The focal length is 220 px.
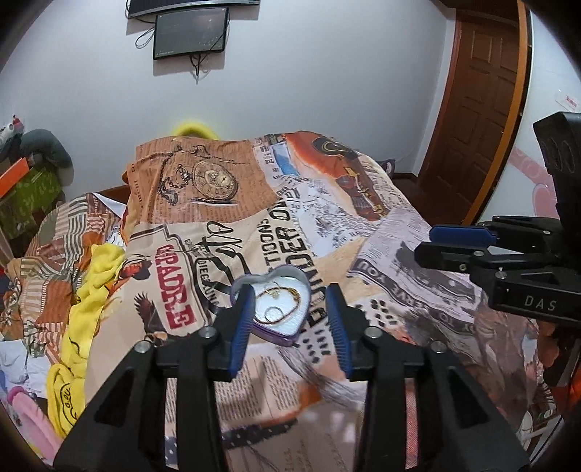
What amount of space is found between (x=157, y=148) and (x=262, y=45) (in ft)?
3.19

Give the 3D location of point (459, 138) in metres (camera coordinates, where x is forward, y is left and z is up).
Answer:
(1.393, -1.464, 0.827)

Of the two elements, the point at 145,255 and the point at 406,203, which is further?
the point at 406,203

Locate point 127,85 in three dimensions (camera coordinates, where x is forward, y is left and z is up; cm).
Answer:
(78.5, 92.9, 84.1)

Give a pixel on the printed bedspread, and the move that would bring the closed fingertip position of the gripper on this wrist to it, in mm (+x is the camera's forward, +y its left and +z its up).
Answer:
(381, 232), offset (259, -168, 38)

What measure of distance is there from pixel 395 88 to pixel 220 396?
201.1 centimetres

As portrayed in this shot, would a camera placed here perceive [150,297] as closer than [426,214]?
Yes

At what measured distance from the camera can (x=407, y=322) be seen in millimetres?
227

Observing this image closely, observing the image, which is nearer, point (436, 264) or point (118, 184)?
point (436, 264)

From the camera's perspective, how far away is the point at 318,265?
334mm

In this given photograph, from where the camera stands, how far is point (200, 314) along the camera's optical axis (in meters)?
0.26

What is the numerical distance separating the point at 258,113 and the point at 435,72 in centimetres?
170.0

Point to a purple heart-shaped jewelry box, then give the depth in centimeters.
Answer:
(277, 303), 26.1 centimeters

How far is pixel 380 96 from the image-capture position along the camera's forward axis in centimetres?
139.2

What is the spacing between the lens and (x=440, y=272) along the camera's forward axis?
12.57 inches

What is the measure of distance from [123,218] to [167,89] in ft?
2.98

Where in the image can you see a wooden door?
(479, 108)

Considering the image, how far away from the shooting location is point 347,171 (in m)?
0.66

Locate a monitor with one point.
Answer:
(191, 32)

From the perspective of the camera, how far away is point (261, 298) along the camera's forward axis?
265 millimetres

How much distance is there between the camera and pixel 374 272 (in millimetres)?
287
